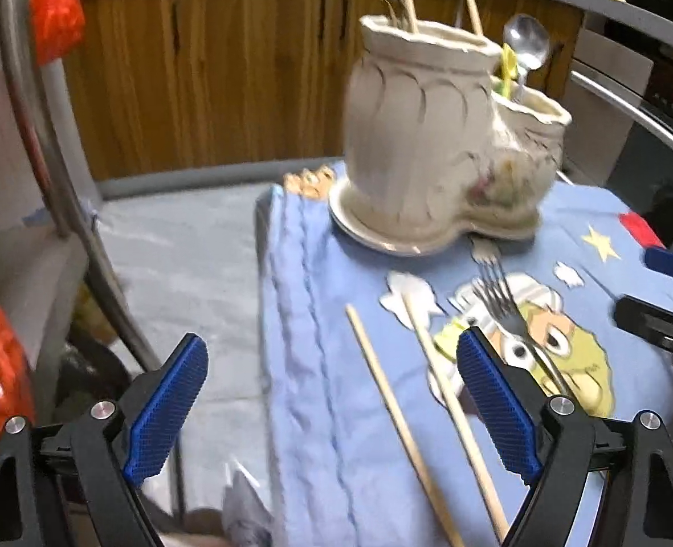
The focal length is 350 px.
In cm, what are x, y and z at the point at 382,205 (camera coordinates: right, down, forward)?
(2.9, -4.3, 21.9)

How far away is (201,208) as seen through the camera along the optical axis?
3.439 ft

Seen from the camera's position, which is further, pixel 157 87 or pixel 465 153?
pixel 157 87

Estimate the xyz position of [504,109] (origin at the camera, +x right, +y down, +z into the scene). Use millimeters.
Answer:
(109, -103, 190)

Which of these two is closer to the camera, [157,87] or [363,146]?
[363,146]

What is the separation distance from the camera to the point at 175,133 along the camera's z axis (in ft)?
3.049

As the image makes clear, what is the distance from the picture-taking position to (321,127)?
1046 millimetres

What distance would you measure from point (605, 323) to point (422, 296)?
16.1 cm

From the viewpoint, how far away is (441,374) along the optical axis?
18.8 centimetres

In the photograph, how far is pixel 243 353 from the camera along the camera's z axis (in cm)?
74.2

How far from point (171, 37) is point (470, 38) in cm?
88.8

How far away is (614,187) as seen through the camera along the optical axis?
1.685ft

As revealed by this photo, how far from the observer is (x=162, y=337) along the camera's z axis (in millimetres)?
742

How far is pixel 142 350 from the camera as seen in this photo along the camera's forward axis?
1.581 ft

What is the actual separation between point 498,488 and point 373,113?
8.30 inches

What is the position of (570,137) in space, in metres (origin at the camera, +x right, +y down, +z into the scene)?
(0.503, -0.279, 0.586)

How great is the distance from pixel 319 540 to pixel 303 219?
20.9cm

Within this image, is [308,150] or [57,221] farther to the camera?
[308,150]

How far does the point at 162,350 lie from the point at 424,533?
736 mm

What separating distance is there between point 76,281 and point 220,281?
57.8 centimetres

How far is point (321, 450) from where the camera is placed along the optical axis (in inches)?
6.02

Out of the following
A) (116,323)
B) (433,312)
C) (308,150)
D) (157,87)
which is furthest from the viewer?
(308,150)

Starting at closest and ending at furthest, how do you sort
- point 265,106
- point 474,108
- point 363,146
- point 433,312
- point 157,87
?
1. point 474,108
2. point 363,146
3. point 433,312
4. point 157,87
5. point 265,106
